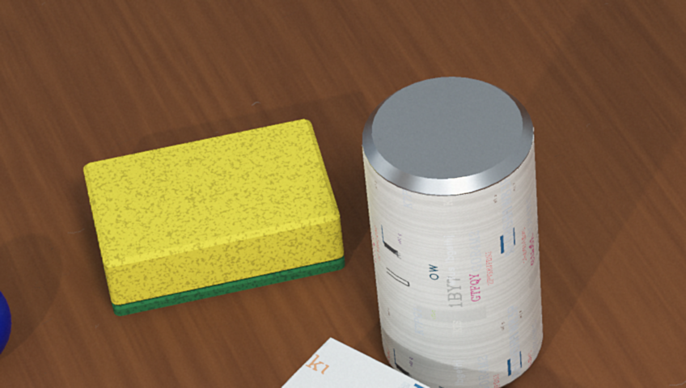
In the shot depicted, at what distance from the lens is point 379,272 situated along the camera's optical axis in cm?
110.6

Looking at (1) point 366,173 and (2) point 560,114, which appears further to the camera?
(2) point 560,114

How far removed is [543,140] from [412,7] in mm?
112

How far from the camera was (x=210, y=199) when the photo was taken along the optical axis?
1180 millimetres

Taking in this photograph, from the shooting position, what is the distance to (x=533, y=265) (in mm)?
1103

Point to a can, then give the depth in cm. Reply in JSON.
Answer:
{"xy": [455, 232], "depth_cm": 106.2}

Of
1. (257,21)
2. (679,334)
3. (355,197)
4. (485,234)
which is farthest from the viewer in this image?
(257,21)

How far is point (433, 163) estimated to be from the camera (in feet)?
3.461

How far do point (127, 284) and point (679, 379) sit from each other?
0.763ft

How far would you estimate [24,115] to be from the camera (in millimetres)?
1278

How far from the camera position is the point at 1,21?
132.7 cm

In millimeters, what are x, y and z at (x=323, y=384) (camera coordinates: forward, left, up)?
(1091, 7, -75)

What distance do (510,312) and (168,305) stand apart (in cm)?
16.0

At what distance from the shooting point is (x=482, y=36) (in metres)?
1.291

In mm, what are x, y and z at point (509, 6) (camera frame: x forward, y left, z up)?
(1305, -78, 88)

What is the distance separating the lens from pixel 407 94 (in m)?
1.084

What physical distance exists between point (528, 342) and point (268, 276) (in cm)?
12.4
